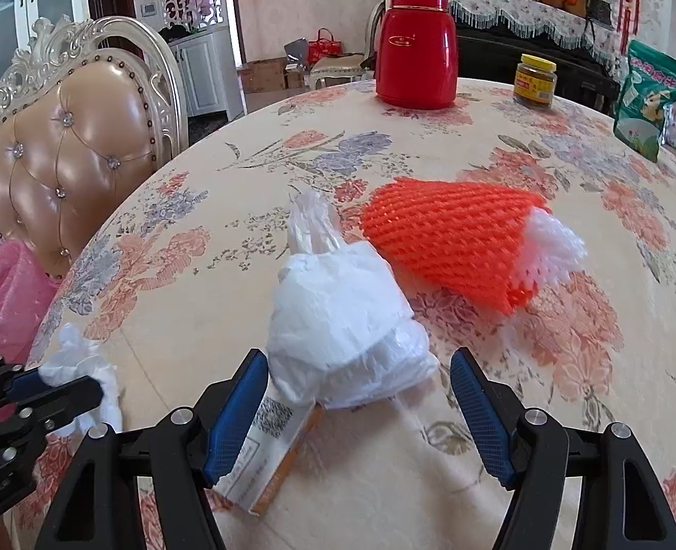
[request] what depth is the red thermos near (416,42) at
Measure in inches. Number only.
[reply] 14.2
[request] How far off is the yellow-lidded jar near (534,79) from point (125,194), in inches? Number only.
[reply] 31.1
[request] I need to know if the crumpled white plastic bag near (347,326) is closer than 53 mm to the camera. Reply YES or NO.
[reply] NO
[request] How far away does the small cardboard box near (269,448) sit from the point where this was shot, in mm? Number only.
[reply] 123
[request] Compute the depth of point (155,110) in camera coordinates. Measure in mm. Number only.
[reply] 401
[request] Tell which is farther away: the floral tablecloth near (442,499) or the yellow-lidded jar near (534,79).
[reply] yellow-lidded jar
